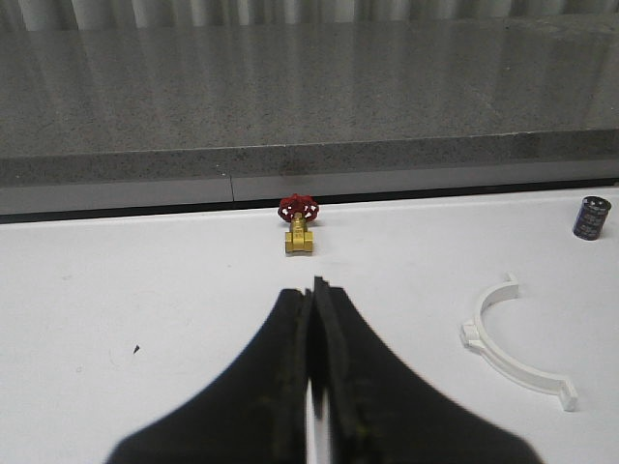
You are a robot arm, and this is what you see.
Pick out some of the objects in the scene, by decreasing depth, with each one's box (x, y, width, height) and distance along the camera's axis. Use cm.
brass valve with red handle: [278, 193, 41, 60], 59.5 cm
black cylinder: [573, 196, 38, 45], 54.3 cm
white curved plastic part: [460, 274, 117, 137], 44.7 cm

